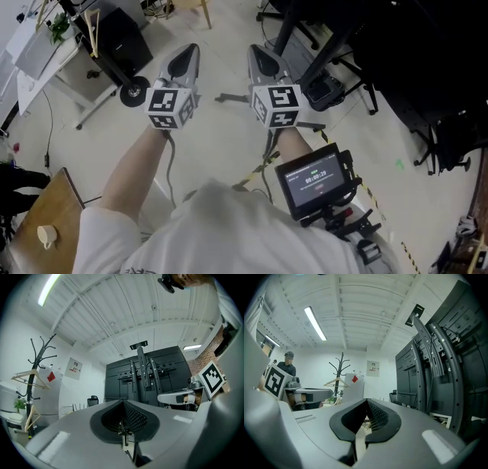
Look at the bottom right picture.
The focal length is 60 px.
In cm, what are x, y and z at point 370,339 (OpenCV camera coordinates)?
(16.1, -123.1, 205.9)

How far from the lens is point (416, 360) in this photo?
320 mm

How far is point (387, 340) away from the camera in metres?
1.823

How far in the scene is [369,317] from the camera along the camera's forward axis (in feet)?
4.121

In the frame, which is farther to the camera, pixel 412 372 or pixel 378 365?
pixel 378 365

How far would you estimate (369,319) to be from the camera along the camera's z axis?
4.279 feet

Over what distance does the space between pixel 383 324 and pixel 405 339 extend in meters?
1.216

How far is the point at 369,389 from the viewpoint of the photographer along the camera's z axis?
1.903 meters

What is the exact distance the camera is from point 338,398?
0.822 m

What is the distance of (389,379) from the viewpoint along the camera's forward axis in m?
2.098

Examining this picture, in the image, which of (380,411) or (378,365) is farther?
(378,365)

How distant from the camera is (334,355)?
2.265m

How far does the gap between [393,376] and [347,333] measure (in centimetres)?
233.9

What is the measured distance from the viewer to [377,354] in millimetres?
2298

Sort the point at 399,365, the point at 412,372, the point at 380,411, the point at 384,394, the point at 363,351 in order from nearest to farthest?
the point at 380,411, the point at 412,372, the point at 399,365, the point at 384,394, the point at 363,351

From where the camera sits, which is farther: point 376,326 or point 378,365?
point 378,365

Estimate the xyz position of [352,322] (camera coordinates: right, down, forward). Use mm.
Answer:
(-387, -1452, 1413)

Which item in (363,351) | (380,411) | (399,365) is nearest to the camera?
(380,411)

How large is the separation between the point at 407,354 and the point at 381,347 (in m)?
1.846

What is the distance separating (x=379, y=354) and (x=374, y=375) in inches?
35.54

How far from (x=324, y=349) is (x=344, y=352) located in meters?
1.058

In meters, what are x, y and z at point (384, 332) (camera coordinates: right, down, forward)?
(0.630, -1.303, 1.715)

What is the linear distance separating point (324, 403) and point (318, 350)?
2.578m
